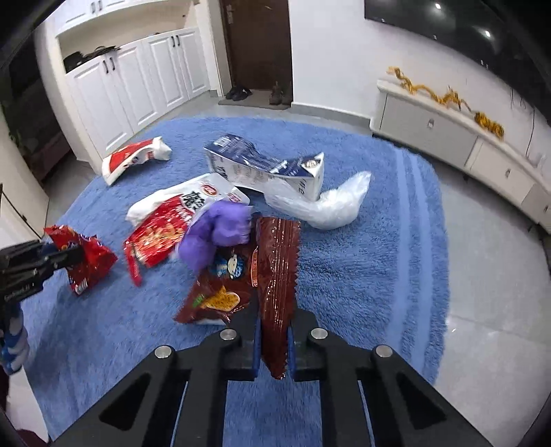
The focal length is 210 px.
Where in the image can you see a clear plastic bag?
(327, 206)

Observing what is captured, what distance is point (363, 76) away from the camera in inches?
36.34

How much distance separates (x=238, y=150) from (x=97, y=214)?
0.241 metres

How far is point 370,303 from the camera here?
148mm

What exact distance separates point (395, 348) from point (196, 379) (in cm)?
14.2

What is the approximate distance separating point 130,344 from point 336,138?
1.177 feet

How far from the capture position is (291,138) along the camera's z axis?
0.289 meters

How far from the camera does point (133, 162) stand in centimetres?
26.1

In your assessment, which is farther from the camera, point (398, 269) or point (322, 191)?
point (322, 191)

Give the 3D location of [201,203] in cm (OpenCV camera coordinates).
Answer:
(-7.0, -3.6, 20.4)

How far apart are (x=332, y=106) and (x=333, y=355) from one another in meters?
1.533

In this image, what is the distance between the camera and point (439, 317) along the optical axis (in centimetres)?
12.9

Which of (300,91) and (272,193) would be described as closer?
(272,193)

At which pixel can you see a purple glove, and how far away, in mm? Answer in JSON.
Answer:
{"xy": [220, 230], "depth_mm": 148}

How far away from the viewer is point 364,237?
0.183 m

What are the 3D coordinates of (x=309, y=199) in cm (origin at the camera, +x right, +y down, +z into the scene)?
(3.1, -3.2, 16.9)

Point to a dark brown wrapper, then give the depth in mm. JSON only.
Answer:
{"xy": [276, 268], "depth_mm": 99}

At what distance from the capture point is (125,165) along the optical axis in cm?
25.8

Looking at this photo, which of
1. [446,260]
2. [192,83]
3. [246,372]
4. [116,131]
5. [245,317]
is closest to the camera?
[246,372]

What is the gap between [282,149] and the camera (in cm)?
27.3
